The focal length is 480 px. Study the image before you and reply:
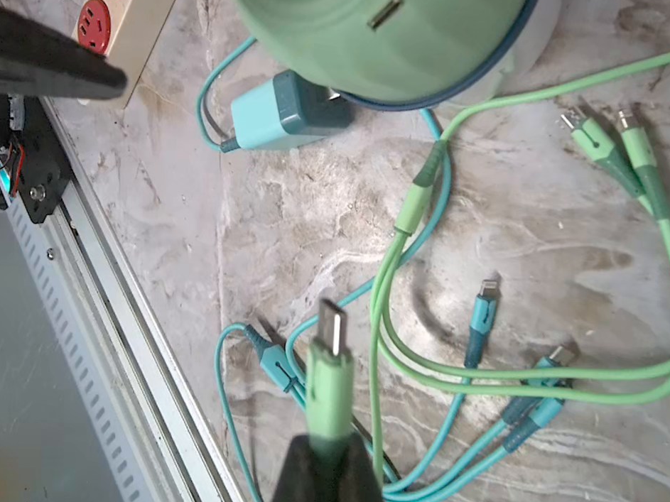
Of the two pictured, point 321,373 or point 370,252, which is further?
point 370,252

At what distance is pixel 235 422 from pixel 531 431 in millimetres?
182

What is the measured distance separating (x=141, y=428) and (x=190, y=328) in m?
0.095

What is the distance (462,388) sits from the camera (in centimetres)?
22.2

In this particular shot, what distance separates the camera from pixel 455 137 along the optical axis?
209 mm

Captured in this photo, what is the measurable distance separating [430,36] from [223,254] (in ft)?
0.714

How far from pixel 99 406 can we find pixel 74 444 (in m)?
0.061

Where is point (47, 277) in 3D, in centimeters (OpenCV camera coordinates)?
(-25.5, 2.0, 42.5)

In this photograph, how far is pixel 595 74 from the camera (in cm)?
17.6

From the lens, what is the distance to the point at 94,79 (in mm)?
93

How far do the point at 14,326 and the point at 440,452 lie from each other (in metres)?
0.434

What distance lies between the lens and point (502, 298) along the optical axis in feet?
0.687

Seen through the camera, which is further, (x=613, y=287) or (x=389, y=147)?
(x=389, y=147)

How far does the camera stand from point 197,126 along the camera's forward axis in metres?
0.298

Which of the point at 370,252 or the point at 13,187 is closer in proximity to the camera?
the point at 370,252

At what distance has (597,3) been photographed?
171 millimetres

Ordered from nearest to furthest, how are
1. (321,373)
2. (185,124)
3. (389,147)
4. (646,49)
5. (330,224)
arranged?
1. (321,373)
2. (646,49)
3. (389,147)
4. (330,224)
5. (185,124)

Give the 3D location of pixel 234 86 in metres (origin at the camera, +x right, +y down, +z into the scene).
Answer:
(-0.061, -0.093, 0.276)

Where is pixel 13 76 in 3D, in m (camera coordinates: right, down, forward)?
(-0.062, -0.031, 0.087)

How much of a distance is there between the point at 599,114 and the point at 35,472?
0.551 m

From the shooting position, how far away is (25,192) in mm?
416

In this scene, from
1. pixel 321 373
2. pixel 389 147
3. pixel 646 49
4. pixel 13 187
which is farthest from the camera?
pixel 13 187

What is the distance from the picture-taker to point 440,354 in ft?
0.754
